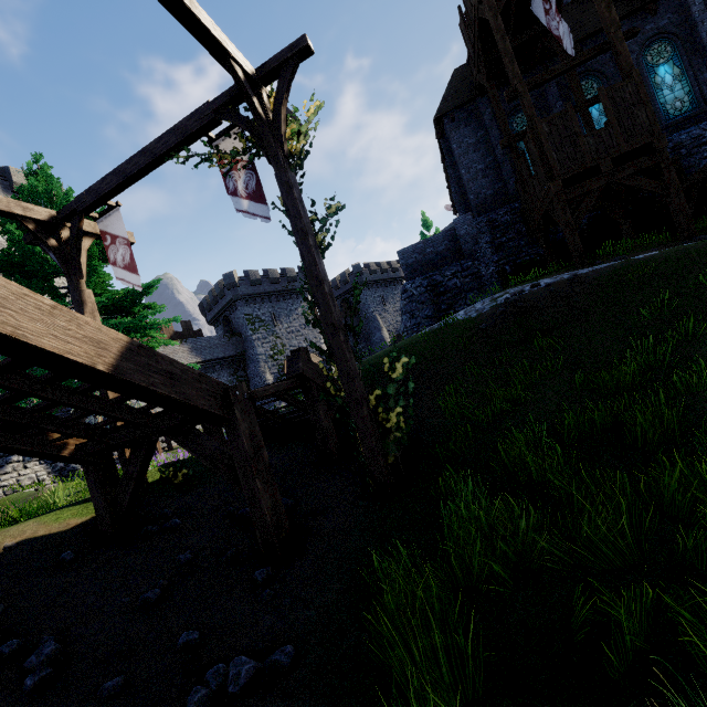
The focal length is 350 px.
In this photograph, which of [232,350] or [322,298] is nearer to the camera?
[322,298]

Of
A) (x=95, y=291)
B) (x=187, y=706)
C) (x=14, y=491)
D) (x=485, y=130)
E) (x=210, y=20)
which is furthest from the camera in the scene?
(x=14, y=491)

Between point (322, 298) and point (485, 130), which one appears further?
point (485, 130)

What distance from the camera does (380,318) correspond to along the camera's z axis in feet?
178

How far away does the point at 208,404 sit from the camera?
15.5 feet

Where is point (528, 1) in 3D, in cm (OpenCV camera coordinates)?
(708, -1422, 1429)

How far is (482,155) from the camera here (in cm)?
1909

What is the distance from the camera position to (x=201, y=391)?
15.4ft

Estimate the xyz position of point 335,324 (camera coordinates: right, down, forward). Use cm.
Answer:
(-31, -50, 601)

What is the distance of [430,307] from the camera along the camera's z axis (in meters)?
18.5

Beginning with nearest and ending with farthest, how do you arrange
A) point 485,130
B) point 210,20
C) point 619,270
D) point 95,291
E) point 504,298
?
1. point 210,20
2. point 619,270
3. point 504,298
4. point 95,291
5. point 485,130

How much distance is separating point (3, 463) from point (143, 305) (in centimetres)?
1808

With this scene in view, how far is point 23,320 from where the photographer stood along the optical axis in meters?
3.11

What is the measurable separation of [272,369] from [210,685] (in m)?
39.2

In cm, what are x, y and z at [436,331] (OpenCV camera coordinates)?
(268, -69, 1135)

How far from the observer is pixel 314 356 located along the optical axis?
44.9 meters

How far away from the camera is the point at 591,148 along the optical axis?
37.9 feet

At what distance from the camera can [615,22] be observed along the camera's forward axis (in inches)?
438

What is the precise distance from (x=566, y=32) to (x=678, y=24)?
753cm

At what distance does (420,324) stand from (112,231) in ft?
44.8

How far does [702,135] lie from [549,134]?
9.73 metres

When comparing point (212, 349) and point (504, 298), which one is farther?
point (212, 349)

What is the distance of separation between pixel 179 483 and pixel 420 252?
1636 centimetres
